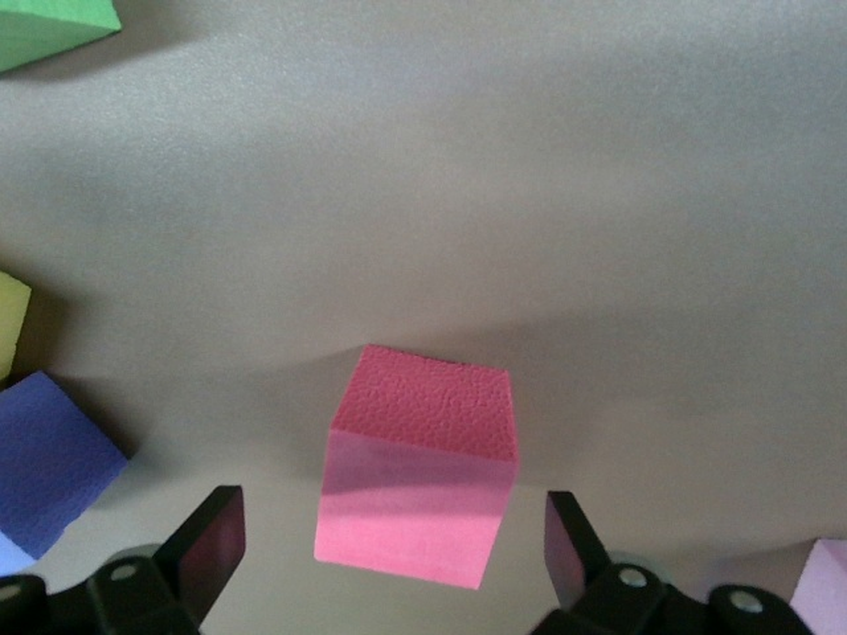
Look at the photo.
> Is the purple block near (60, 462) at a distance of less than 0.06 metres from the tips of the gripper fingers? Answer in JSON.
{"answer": false}
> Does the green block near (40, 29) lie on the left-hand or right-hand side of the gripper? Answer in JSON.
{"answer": "left"}
